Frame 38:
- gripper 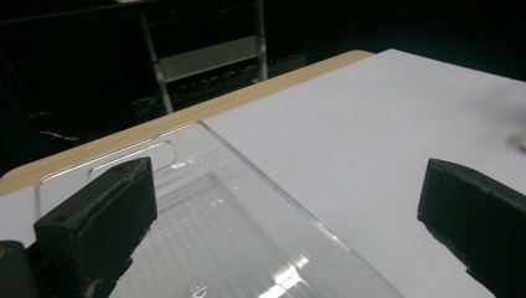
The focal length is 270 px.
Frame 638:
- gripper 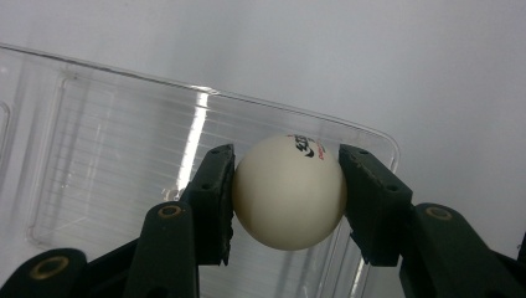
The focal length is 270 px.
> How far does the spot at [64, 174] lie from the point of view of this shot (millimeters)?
about 235 millimetres
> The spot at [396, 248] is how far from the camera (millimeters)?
about 68 millimetres
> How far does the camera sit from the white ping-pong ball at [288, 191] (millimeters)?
about 71 millimetres
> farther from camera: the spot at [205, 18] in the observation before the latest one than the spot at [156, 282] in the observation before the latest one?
yes
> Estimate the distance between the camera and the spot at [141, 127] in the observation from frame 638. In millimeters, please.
about 225 millimetres
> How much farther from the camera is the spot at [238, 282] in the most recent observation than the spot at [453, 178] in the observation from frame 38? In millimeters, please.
144 millimetres
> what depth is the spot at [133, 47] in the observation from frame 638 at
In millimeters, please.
about 225 millimetres
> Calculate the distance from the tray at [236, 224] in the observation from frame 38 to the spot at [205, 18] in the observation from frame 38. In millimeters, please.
about 1764 millimetres
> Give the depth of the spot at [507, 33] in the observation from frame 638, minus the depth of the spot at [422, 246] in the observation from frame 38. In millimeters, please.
-58 millimetres
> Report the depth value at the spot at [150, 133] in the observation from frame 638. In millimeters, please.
about 224 millimetres
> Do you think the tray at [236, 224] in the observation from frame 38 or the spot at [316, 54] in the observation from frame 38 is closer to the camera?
the tray at [236, 224] in the observation from frame 38
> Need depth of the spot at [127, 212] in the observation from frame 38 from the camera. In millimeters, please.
about 68 millimetres
